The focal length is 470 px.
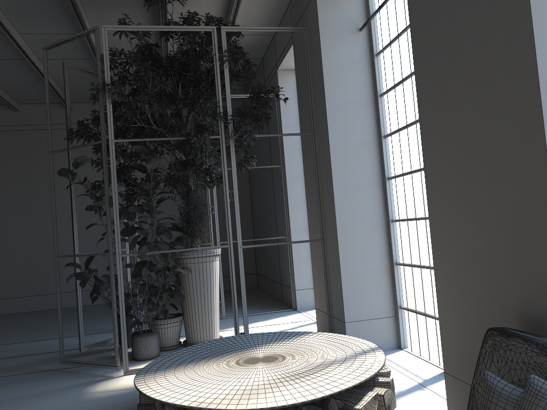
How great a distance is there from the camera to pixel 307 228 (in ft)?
24.2

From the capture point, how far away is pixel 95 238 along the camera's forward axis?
10.1 metres

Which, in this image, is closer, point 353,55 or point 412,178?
point 412,178

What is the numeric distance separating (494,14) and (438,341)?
8.97 feet

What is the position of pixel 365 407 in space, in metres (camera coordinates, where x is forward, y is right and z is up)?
(2.62, 0.51, -1.12)

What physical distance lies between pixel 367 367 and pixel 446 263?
0.80m

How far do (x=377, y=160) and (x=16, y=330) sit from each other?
635cm

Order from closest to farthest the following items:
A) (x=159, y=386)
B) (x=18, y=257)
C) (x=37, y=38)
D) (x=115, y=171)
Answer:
(x=159, y=386) → (x=115, y=171) → (x=37, y=38) → (x=18, y=257)

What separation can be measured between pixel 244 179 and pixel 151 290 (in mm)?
5936

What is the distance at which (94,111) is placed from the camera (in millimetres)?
5347

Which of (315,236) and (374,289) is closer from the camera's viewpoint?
(374,289)

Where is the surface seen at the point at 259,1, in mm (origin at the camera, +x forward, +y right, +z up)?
(6355, -183, 2727)

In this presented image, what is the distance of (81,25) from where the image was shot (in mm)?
6398

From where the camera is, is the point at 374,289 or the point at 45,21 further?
the point at 45,21

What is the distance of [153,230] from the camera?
4.54 metres

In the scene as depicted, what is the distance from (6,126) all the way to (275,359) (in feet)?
29.7

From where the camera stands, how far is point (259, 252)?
33.4 feet

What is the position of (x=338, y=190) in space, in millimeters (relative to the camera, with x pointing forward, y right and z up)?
(4653, 643, 144)

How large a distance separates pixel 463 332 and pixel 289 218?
15.7ft

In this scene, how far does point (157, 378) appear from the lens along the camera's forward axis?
3034 mm

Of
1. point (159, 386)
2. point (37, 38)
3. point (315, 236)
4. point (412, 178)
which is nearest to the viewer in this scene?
point (159, 386)

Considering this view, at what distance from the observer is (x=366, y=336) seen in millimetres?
4607

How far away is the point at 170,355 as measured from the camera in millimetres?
3621
